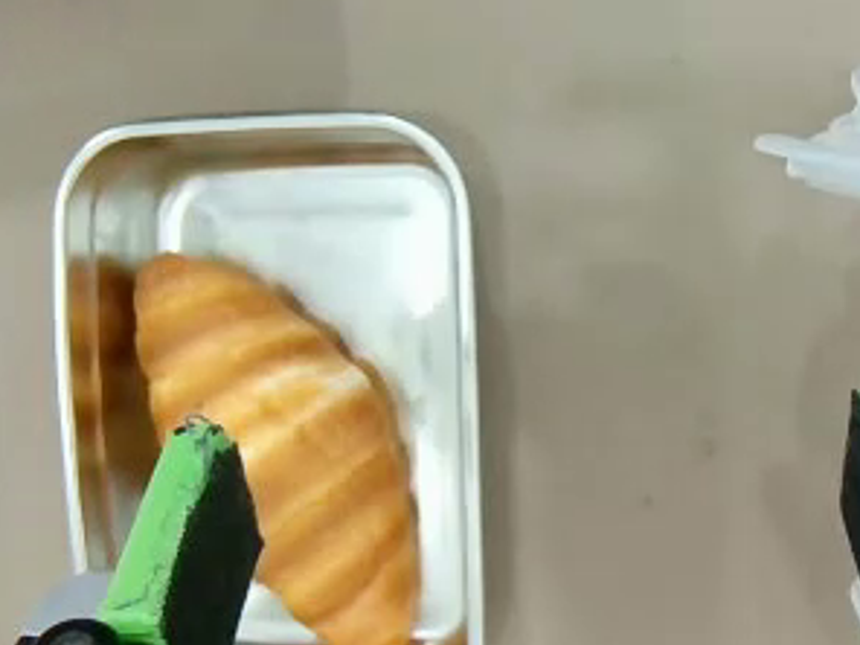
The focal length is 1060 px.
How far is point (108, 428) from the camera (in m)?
0.307
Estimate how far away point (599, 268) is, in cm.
33.3
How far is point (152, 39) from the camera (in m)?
0.346
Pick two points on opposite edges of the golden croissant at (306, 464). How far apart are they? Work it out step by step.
Actual span ≈ 14.1 cm
Edges: (165, 257), (414, 623)
Span in the image = √((414 − 165)² + (623 − 257)²) = 443 px
